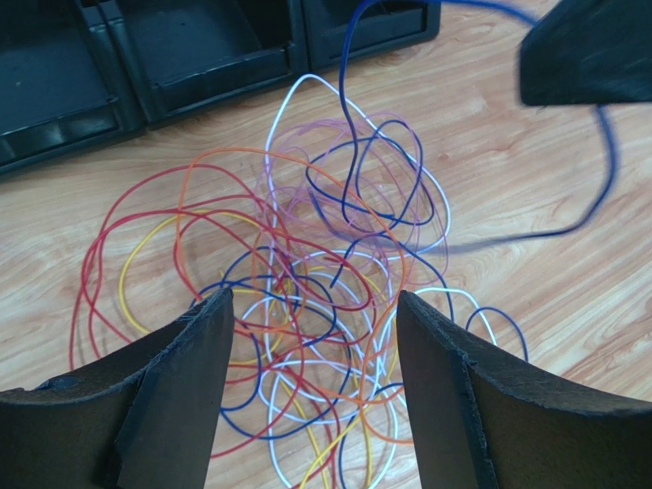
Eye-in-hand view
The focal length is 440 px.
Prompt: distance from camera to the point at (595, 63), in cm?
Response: 7.8 centimeters.

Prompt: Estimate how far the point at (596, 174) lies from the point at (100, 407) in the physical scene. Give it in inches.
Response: 17.5 inches.

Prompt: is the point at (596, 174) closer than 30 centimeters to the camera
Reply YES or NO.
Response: NO.

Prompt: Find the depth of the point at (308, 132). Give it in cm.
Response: 34.2 centimeters.

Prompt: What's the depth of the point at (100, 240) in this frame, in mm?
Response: 284 millimeters.

